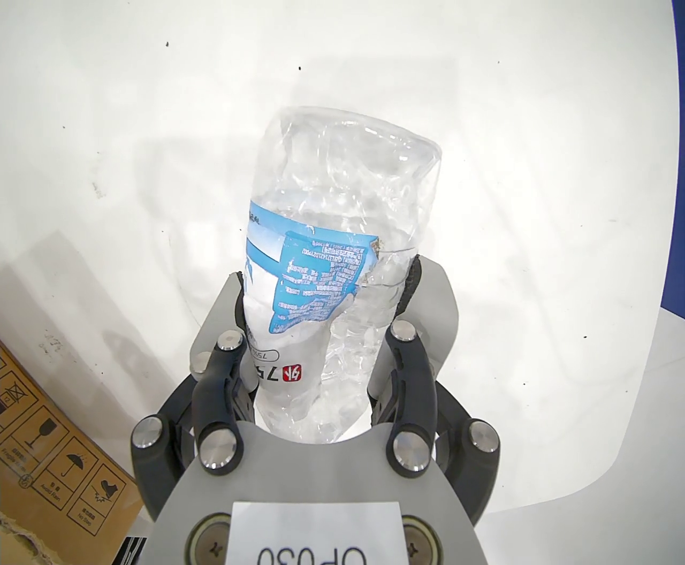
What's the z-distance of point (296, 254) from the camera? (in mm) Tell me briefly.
85 millimeters or so.
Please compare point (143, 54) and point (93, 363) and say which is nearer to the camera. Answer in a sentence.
Pretty sure it's point (143, 54).
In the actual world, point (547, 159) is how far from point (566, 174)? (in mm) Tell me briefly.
Roughly 14 millimeters.
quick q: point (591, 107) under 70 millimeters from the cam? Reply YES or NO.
NO.
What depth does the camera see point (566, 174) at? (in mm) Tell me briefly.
118 millimeters, roughly.
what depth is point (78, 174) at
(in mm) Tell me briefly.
133 millimeters.
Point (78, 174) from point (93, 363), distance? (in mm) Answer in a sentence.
It's about 136 millimeters.
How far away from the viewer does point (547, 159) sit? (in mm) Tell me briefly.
Maybe 116 millimeters.
